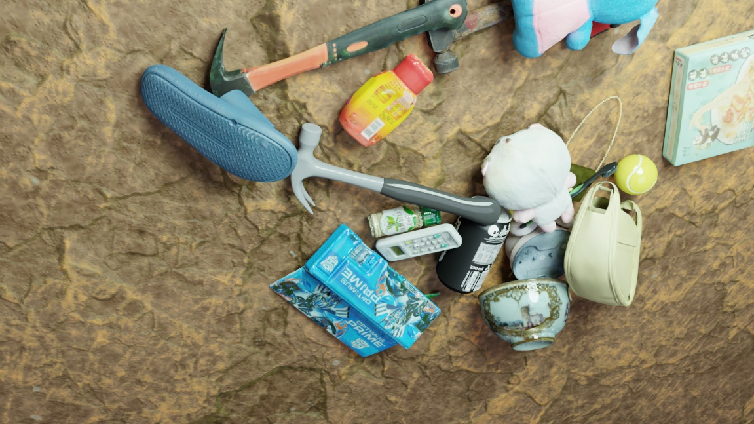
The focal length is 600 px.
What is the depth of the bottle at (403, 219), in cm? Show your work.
Edge pixels: (369, 229), (440, 211)
Physical size: about 11.1 cm
Size in pixels = sqrt((440 - 369)^2 + (229 - 211)^2) = 73 px
Depth = focal length * physical size / size in pixels = 600 * 11.1 / 73 = 91.2 cm
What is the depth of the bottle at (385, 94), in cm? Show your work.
Edge pixels: (348, 134), (423, 63)
Physical size: about 13.7 cm
Size in pixels = sqrt((423 - 348)^2 + (134 - 63)^2) = 103 px
Depth = focal length * physical size / size in pixels = 600 * 13.7 / 103 = 79.8 cm
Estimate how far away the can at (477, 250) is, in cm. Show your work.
Edge pixels: (501, 208), (460, 293)
Physical size: about 15.0 cm
Size in pixels = sqrt((501 - 460)^2 + (293 - 208)^2) = 94 px
Depth = focal length * physical size / size in pixels = 600 * 15.0 / 94 = 95.7 cm
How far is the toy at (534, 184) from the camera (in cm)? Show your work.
Edge pixels: (542, 125), (542, 231)
Physical size: about 15.9 cm
Size in pixels = 231 - 125 = 106 px
Depth = focal length * physical size / size in pixels = 600 * 15.9 / 106 = 90.0 cm
